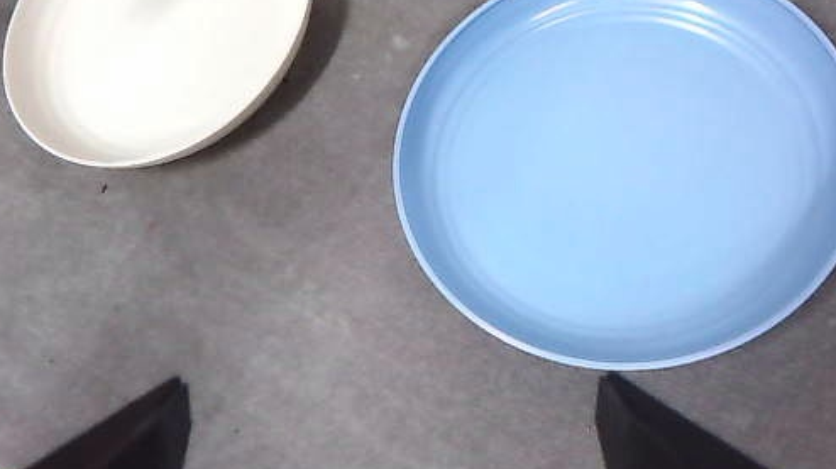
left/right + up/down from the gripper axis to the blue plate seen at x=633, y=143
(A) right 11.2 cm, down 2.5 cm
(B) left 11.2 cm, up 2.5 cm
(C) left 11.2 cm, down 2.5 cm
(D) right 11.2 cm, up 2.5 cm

A

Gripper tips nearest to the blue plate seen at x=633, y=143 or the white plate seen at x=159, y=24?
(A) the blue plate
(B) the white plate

A

